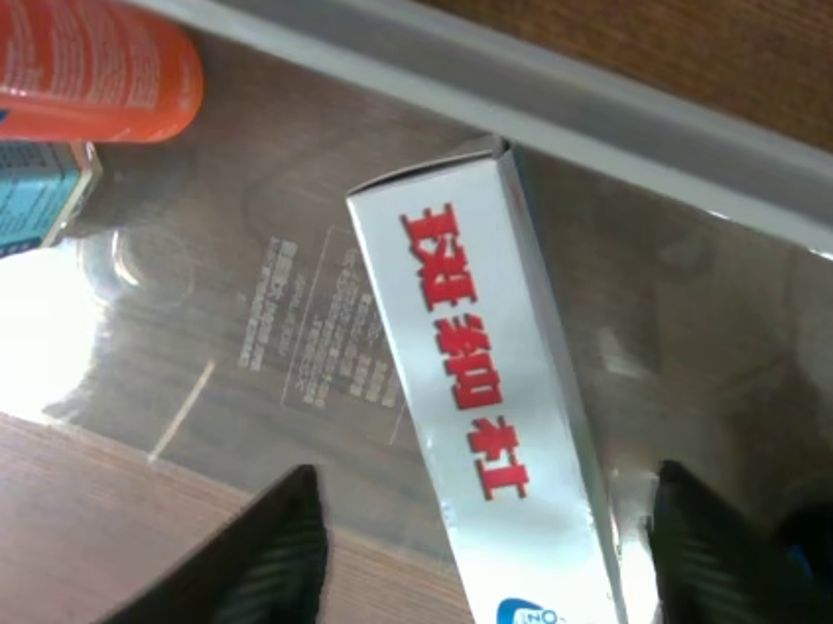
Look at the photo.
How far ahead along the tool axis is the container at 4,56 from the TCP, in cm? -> 1.6 centimeters
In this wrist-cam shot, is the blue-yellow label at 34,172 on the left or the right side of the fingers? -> left
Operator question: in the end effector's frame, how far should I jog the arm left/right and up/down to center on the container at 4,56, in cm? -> left by 6.4 centimeters, up by 6.1 centimeters
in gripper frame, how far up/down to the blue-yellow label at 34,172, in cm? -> up by 3.6 centimeters
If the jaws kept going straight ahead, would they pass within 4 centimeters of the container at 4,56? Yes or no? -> no
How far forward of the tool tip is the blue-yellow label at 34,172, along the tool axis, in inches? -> 1.8 inches
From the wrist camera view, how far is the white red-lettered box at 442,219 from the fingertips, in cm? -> 4.2 centimeters
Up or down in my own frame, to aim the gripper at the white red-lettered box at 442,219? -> up
